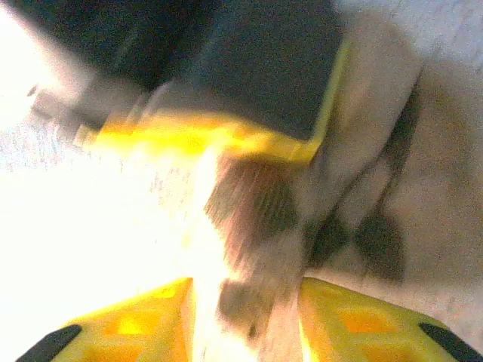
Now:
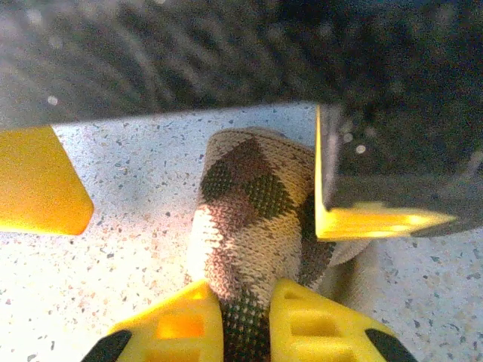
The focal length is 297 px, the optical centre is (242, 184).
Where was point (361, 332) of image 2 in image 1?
on the gripper
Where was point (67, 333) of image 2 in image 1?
[70, 236]
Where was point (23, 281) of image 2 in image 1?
[48, 204]
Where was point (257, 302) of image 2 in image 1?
moved
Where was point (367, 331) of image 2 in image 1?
on the gripper
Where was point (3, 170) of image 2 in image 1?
out of view
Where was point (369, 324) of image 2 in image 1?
on the gripper
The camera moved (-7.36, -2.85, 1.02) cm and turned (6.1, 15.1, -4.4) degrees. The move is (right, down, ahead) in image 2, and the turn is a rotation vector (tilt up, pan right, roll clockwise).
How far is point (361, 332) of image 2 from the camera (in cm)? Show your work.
Same point in image 1: it moves with the camera, so can't triangulate
Depth ≈ 6.0 cm
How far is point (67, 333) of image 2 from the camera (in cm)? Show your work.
Same point in image 1: (70, 236)
Lens distortion: small
With the camera's turn undone = (70, 236) rotated by (-6.1, -15.1, 4.4) degrees = (-70, 265)
Parallax in x = -70 − 67 = -137 px
Pixels from centre = -70 − 242 = -312 px
Depth = (focal length × move right − pixels from centre × move ahead) ÷ parallax = (297 × (-7.36) − (-312) × 1.02) ÷ (-137) = (-2185.92 − (-318.24)) ÷ (-137) = -1867.68 ÷ (-137) = 13.6 cm
